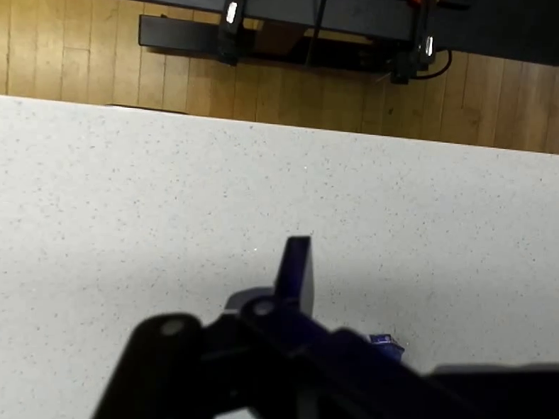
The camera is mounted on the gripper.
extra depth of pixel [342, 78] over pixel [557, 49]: 78.7cm
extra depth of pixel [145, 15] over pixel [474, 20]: 70.9cm
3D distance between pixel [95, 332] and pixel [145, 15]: 91.5cm
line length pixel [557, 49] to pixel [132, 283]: 53.1cm
